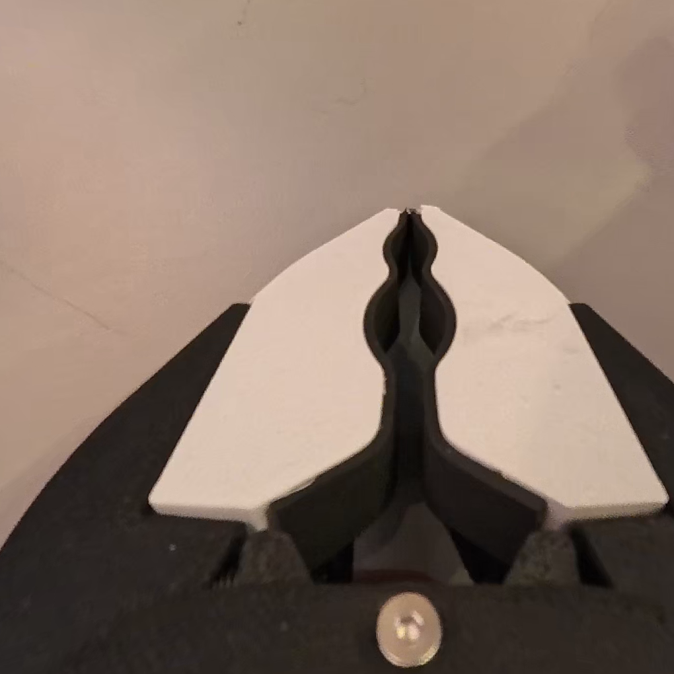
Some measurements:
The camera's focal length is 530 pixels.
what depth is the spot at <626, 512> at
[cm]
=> about 6.2cm
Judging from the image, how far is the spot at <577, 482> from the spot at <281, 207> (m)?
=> about 0.106m
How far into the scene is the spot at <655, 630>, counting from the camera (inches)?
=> about 2.0in
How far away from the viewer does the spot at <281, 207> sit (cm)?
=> about 14.5cm
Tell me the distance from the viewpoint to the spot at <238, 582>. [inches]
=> about 2.5in
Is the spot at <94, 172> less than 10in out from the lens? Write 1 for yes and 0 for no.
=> 1
